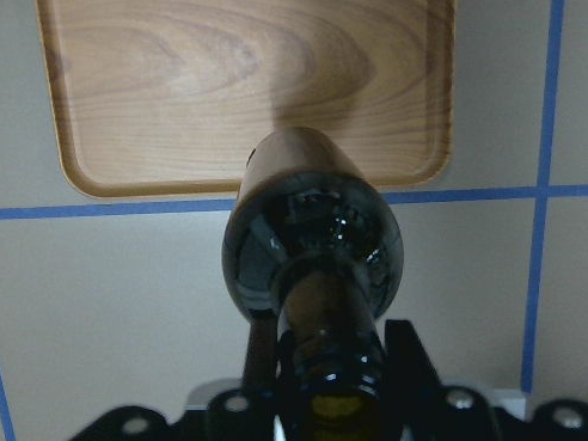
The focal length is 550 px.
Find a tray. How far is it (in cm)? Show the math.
Position in the image: (208, 22)
Opposite edges: (44, 52), (452, 33)
Span in the image = sqrt((452 - 44)^2 + (52 - 33)^2) = 408 px
Physical span ≈ 31.0 cm
Depth = focal length * physical span / span in the image = 550 * 31.0 / 408 = 41.8 cm
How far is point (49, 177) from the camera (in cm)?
44.8
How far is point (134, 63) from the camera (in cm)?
42.3
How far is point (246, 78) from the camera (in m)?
0.426
